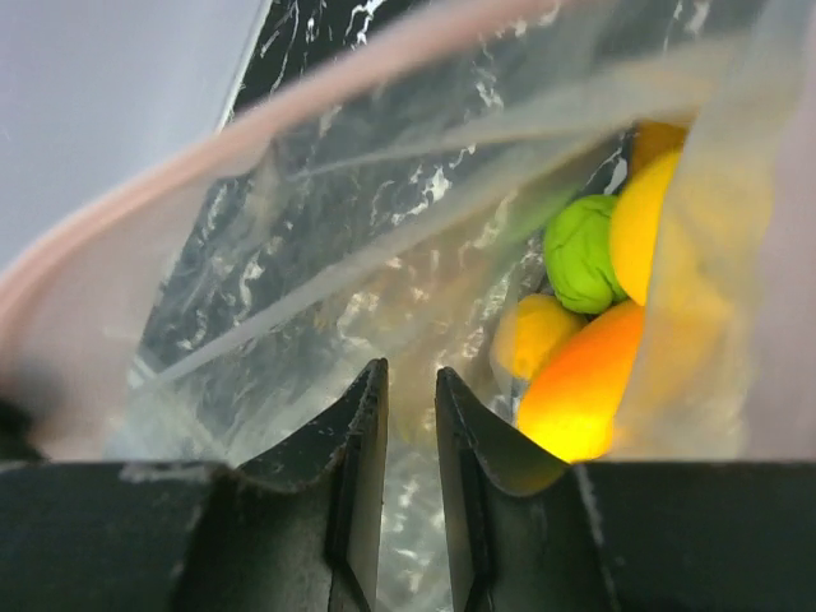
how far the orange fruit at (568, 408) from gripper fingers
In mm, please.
137
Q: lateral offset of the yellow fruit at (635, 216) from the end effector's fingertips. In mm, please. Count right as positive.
106
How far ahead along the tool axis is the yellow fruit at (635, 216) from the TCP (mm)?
102
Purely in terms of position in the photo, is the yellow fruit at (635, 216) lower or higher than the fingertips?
higher
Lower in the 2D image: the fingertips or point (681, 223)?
the fingertips
